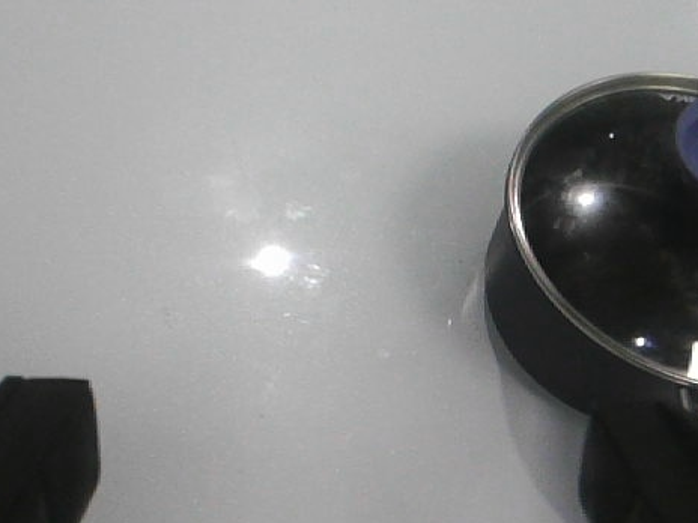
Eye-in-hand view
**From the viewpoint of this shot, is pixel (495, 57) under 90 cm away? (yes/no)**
yes

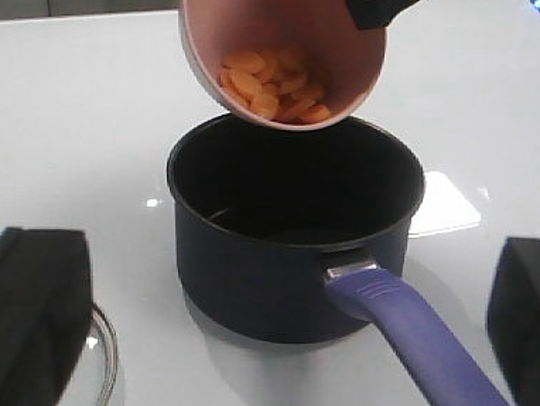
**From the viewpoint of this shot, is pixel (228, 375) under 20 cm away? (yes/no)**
no

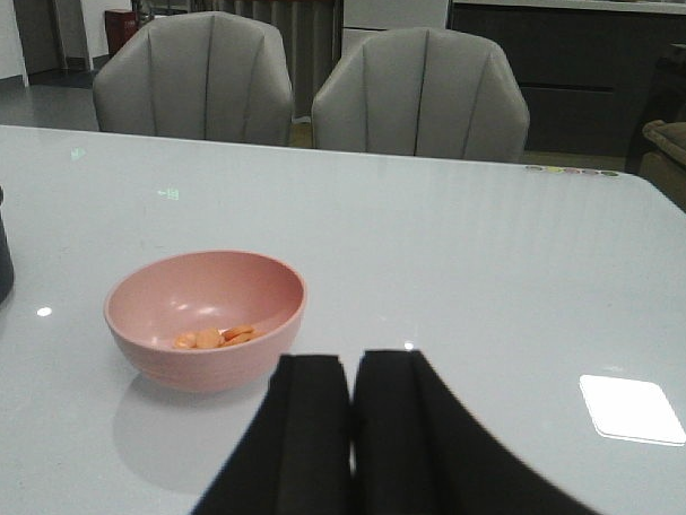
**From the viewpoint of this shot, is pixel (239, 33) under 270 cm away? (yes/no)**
yes

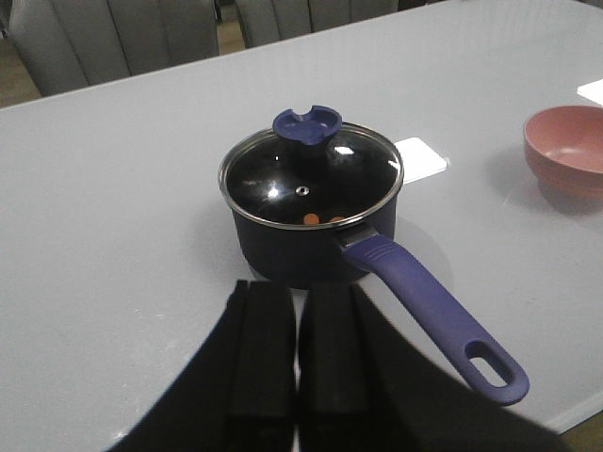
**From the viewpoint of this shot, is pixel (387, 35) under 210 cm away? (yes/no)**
yes

